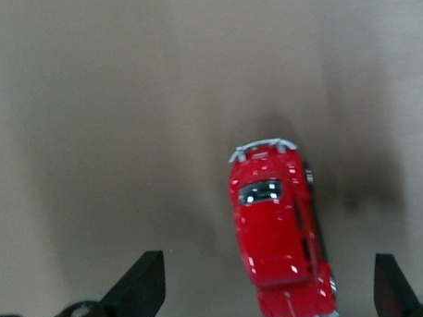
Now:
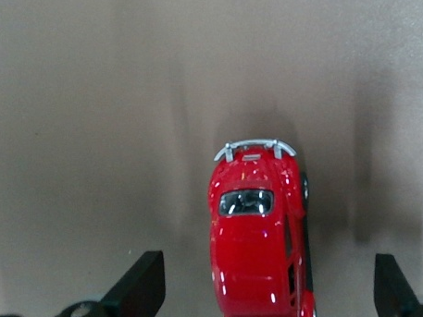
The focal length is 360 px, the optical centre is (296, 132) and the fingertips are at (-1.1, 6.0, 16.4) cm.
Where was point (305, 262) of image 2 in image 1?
[318, 237]
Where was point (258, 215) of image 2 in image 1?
[271, 202]
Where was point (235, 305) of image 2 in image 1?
[263, 278]
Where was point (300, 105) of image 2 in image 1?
[295, 105]
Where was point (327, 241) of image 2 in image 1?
[332, 216]
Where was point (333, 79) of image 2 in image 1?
[320, 78]
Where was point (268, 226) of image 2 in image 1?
[281, 210]
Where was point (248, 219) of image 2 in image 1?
[264, 207]
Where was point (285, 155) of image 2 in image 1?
[288, 150]
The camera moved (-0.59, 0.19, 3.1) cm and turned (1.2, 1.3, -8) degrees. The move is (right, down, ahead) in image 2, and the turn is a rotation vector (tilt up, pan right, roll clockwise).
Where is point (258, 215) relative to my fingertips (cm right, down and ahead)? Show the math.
Match in image 1: (271, 202)
Lens distortion: small
Corrected for the turn = (271, 202) rotated by (-1.2, -1.3, 8) degrees = (253, 205)
Shift in y = 205 - 215 = -10 px
Pixels from centre = 205 - 132 = 73 px
Depth = (focal length * move down - pixels from centre * move ahead) / shift = (360 * 0.19 - 73 * 3.1) / (-10) = (68.4 - 226.3) / (-10) = -157.9 / (-10) = 15.8 cm
Right of the camera = (x - centre x) * depth / focal length = (258 - 296) * 15.8 / 360 = -1.7 cm
Down from the camera = (y - centre y) * depth / focal length = (215 - 132) * 15.8 / 360 = 3.6 cm
Offset = (right, down, depth) - fingertips = (-1.7, 3.6, 15.8) - (-1.1, 6.0, 16.4) = (-0.6, -2.4, -0.6) cm
Between the fingers? no
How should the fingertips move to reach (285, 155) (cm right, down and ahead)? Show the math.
Match in image 1: (288, 150)
Lens distortion: small
Corrected for the turn = (288, 150) rotated by (-1.2, -1.3, 8) degrees = (277, 156)
Shift in x = 277 - 285 = -8 px, too small to triangulate
Depth: about 16.6 cm
Right of the camera = (x - centre x) * depth / focal length = (285 - 296) * 16.6 / 360 = -0.5 cm
Down from the camera = (y - centre y) * depth / focal length = (155 - 132) * 16.6 / 360 = 1.1 cm
Offset = (right, down, depth) - fingertips = (-0.5, 1.1, 16.6) - (-1.1, 6.0, 16.4) = (0.6, -4.9, 0.2) cm
Between the fingers? no
